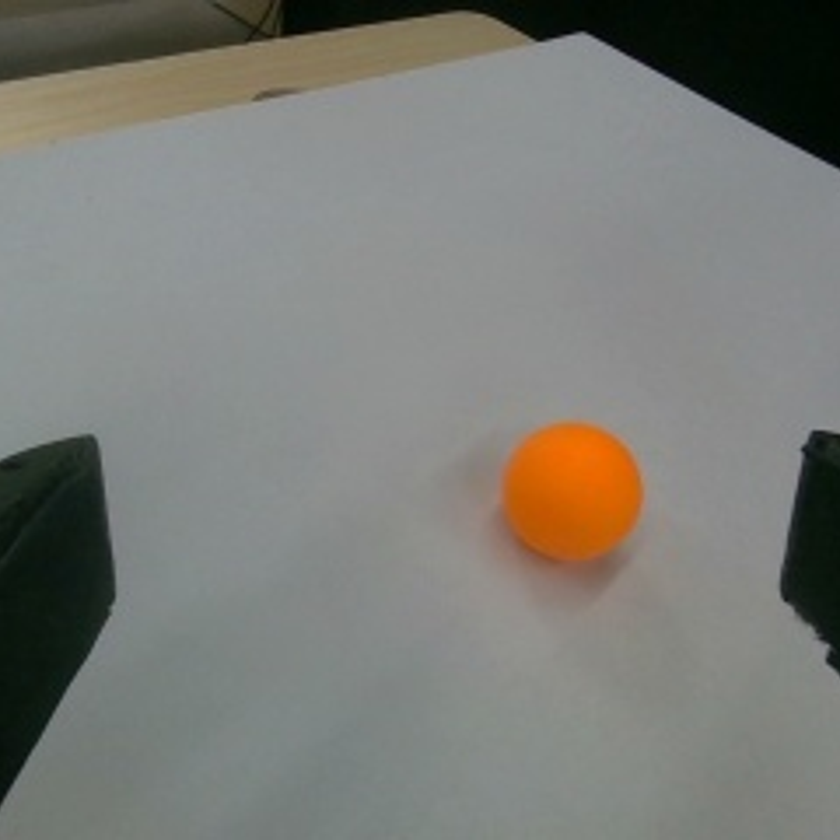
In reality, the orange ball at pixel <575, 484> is 38 mm wide.
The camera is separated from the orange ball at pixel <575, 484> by 207 mm.
